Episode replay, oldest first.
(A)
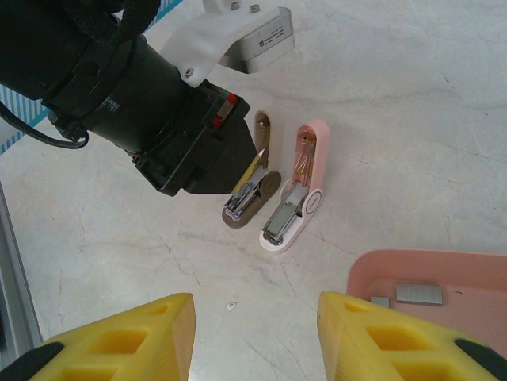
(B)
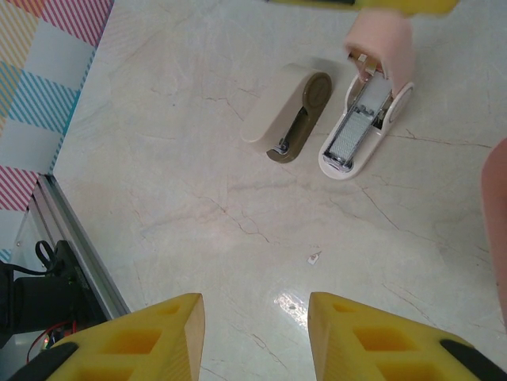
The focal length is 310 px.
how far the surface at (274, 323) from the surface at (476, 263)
124 mm
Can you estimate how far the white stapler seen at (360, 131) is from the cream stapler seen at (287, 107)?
47 mm
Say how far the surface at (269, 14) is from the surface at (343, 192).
172 mm
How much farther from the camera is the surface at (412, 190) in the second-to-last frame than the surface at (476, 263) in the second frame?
103 mm
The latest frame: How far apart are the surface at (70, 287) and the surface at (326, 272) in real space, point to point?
335 mm
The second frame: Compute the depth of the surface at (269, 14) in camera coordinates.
264 mm
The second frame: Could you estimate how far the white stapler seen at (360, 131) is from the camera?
177 mm
